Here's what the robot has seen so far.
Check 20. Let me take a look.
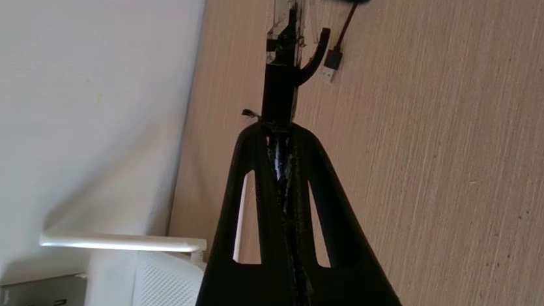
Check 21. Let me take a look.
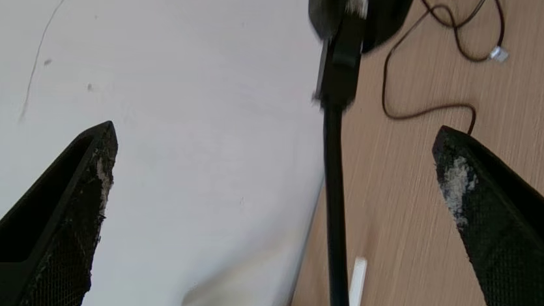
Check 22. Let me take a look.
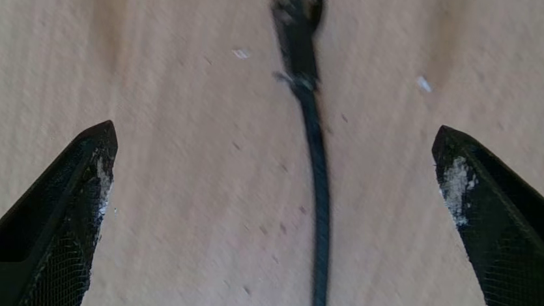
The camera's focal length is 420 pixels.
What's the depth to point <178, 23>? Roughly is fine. About 13 centimetres.
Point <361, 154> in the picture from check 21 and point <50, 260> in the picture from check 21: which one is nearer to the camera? Point <50, 260> in the picture from check 21.
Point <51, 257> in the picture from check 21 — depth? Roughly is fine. About 8 centimetres.
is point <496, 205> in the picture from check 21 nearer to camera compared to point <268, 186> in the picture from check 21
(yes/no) Yes.
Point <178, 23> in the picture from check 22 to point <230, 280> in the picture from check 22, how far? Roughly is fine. About 9 centimetres.
